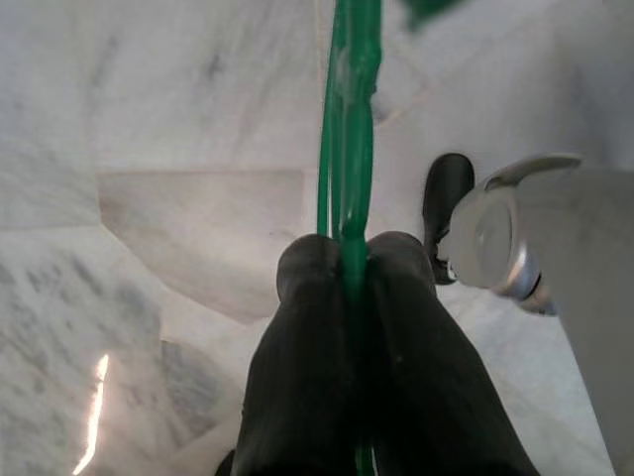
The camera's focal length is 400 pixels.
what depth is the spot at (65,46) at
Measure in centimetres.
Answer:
58.5 centimetres
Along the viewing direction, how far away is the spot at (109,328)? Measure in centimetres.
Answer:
67.3 centimetres
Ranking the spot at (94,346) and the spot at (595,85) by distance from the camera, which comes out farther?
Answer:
the spot at (94,346)
